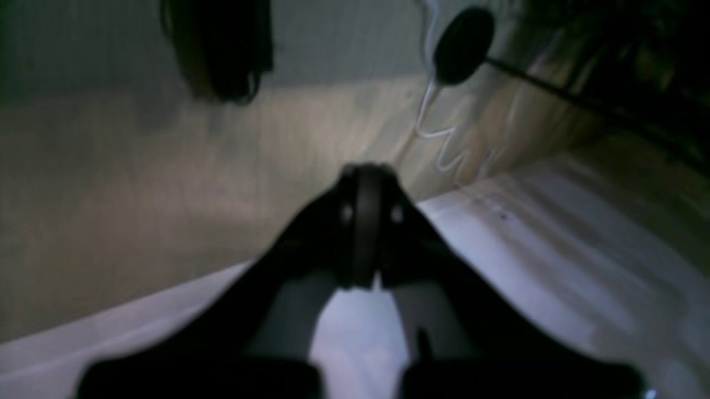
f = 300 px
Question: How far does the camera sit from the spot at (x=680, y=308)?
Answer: 1418 millimeters

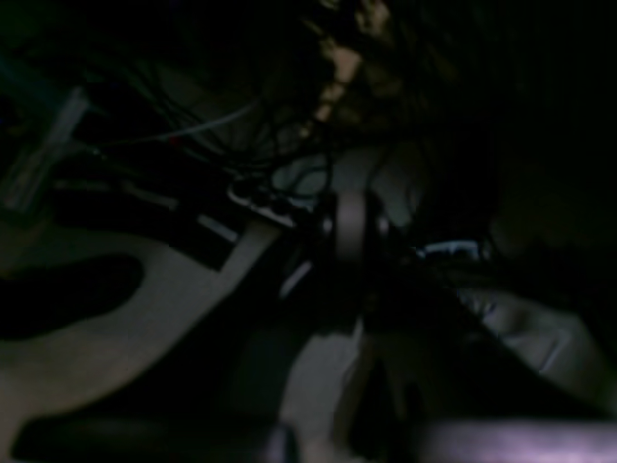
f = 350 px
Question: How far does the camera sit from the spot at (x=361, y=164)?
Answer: 816 millimeters

